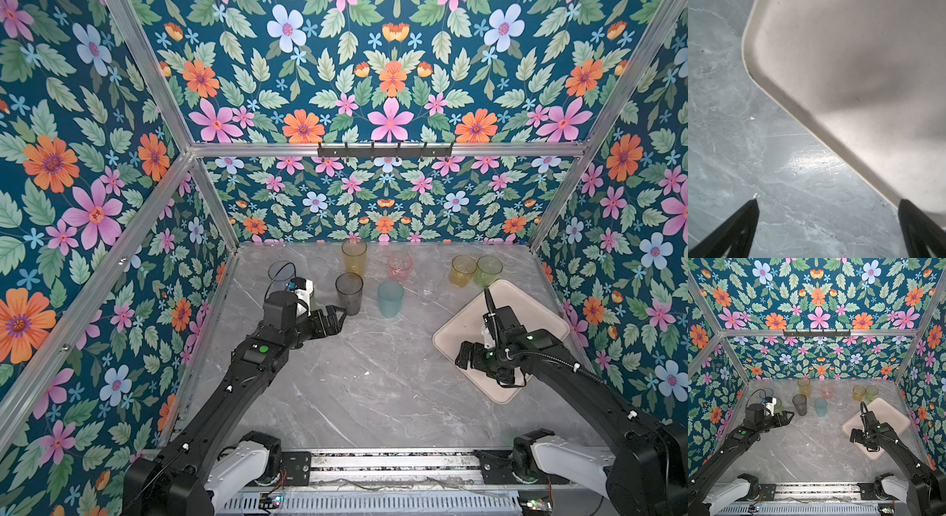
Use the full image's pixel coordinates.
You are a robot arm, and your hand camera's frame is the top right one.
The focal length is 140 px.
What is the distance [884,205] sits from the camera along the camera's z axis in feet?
0.531

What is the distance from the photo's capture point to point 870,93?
13.4cm

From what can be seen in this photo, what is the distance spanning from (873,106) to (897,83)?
0.027 m

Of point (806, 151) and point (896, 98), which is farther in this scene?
point (806, 151)

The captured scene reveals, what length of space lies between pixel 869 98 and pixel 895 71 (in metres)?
0.031

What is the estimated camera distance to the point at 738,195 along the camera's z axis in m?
0.241

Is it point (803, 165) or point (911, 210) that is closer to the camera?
point (911, 210)

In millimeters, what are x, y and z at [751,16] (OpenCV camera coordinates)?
(-64, -105, 146)

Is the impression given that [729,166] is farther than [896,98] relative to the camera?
Yes

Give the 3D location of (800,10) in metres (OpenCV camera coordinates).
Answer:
(-0.015, -0.102, 0.131)

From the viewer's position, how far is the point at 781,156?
189 mm

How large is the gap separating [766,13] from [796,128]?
0.365 feet

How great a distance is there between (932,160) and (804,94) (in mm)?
141

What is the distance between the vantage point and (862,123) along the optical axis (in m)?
0.144

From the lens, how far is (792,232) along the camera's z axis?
22.4 centimetres

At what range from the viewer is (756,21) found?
0.149 meters

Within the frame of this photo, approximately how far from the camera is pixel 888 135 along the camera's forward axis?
14.0 cm
